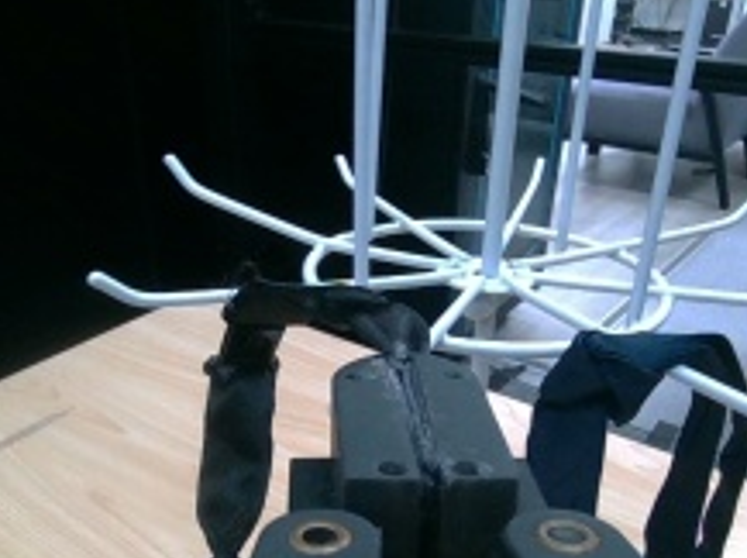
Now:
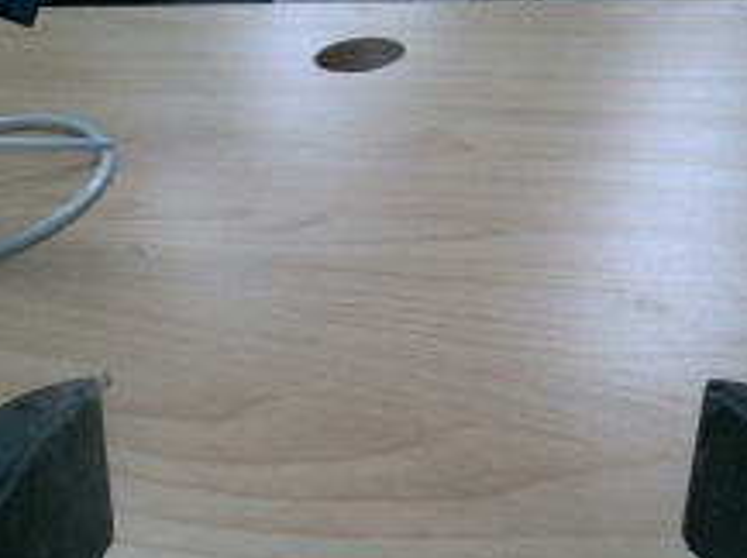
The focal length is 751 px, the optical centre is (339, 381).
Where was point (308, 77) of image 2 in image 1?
out of view
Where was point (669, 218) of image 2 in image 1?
out of view
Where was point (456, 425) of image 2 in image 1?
out of view
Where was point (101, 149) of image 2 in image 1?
out of view
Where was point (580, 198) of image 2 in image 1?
out of view
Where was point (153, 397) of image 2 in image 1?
out of view
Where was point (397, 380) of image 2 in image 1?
out of view
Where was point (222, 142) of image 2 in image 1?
out of view
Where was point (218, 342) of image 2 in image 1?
out of view
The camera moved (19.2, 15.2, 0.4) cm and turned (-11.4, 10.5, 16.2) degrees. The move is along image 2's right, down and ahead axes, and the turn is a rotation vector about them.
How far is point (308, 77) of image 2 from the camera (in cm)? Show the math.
In image 1: out of view, so can't triangulate
Depth ≈ 39.1 cm
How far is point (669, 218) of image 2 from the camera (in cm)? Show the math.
In image 1: out of view, so can't triangulate
Depth ≈ 26.4 cm
